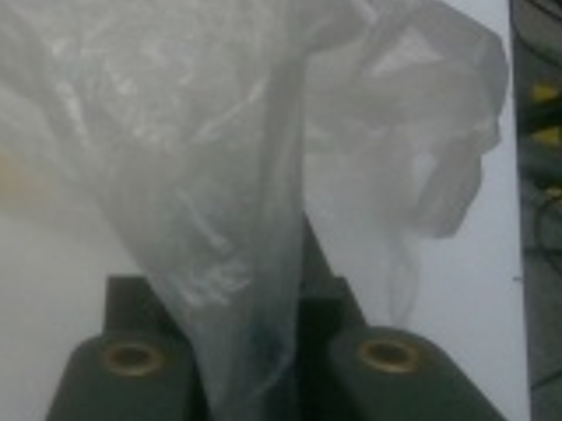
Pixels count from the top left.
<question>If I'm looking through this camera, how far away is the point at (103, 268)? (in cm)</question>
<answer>I'd say 27.3 cm.</answer>
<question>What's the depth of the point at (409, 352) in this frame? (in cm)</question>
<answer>I'd estimate 7.6 cm.</answer>
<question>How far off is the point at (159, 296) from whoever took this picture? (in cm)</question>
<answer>Estimated at 8.5 cm.</answer>
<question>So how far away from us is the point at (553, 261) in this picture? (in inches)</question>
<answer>The point at (553, 261) sits about 51.8 in away.</answer>
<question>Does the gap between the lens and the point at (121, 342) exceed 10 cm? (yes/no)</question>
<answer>No</answer>
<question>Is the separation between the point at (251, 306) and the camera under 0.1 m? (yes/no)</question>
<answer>Yes</answer>
